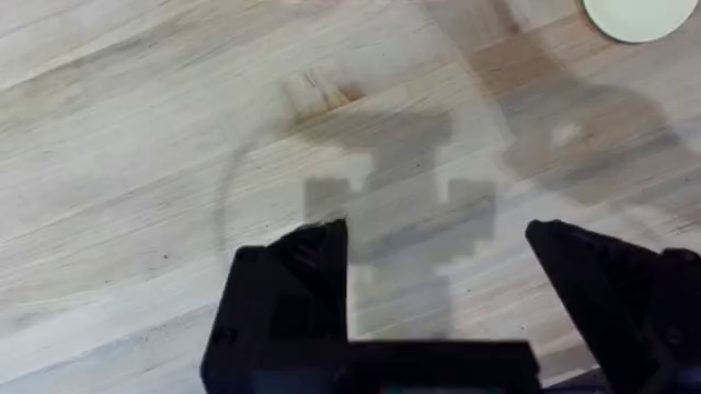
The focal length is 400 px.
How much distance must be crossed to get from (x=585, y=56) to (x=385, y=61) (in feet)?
0.65

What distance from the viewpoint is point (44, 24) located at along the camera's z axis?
38.8 centimetres

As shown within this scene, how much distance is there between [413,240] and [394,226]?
0.03 meters

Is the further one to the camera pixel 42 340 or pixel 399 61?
pixel 42 340

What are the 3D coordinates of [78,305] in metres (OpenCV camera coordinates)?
(-0.282, 0.110, 0.418)

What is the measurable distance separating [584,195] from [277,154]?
31.5 centimetres

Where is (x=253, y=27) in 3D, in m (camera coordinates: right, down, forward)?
(-0.091, -0.169, 0.389)

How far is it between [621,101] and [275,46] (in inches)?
13.70

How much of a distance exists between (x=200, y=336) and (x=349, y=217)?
0.20m

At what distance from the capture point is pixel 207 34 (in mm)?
389

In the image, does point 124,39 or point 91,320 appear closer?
point 124,39

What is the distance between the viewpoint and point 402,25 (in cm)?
38.9

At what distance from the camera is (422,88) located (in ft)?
1.30

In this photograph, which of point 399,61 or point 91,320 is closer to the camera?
point 399,61

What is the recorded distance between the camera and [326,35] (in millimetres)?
390

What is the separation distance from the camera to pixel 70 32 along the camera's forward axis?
389 millimetres

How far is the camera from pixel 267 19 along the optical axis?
0.39 metres

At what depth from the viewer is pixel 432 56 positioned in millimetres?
392

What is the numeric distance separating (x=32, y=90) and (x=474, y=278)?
484 millimetres

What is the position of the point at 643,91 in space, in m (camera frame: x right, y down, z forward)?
(0.295, -0.109, 0.397)

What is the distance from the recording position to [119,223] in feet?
1.34
